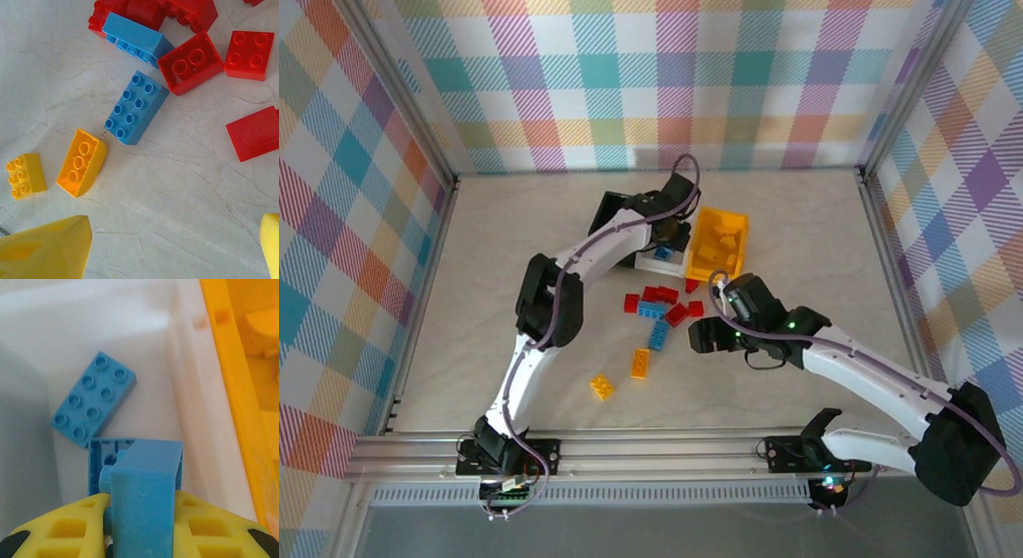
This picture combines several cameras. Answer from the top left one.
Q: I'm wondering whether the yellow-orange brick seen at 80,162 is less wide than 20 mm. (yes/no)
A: No.
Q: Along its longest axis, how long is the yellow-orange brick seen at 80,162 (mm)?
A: 64 mm.
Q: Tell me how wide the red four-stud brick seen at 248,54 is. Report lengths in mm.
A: 32 mm.
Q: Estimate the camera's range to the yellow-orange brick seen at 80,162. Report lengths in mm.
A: 233 mm.
